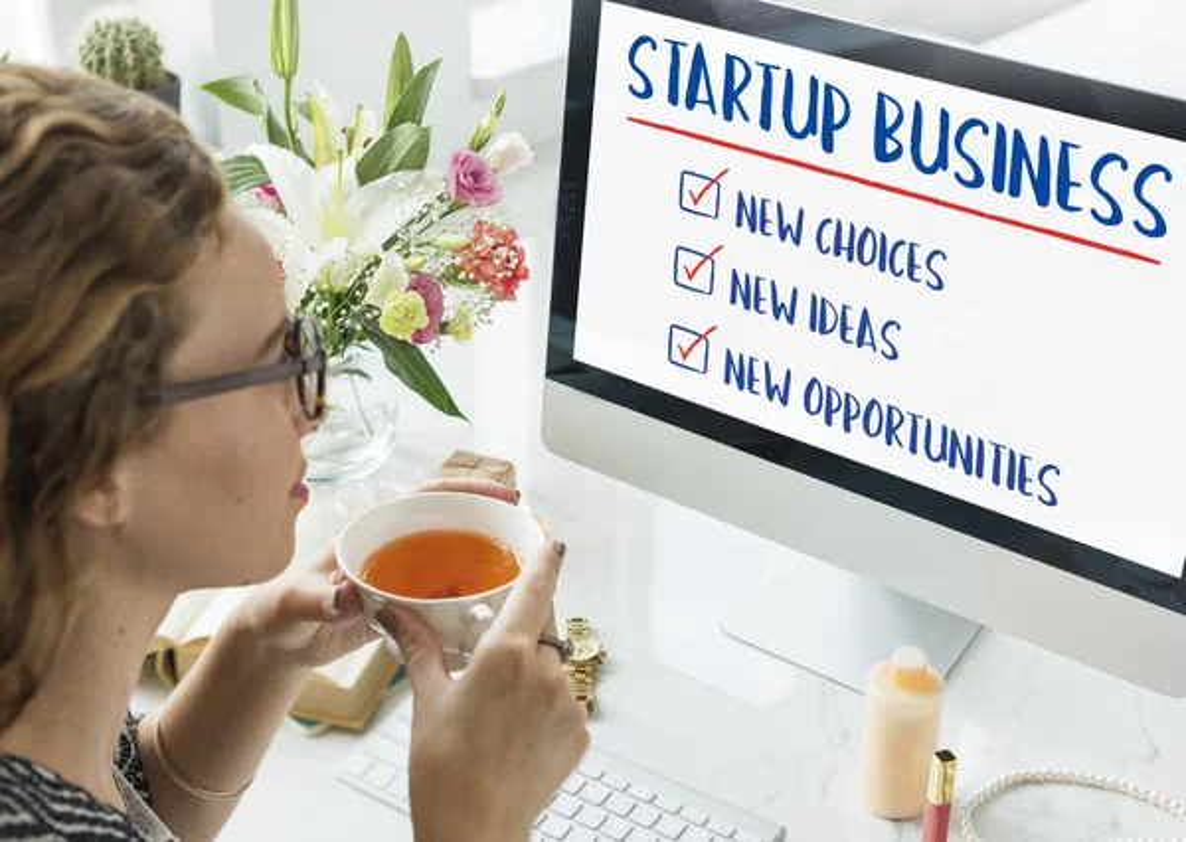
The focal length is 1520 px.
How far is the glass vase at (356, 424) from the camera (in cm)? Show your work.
Endpoints: (369, 351), (326, 483)
True size ≈ 12.5 cm
Apparent size = √((369 − 326)² + (483 − 351)²) = 139 px
Depth = focal length × true size ÷ apparent size = 1520 × 12.5 ÷ 139 = 136.7 cm
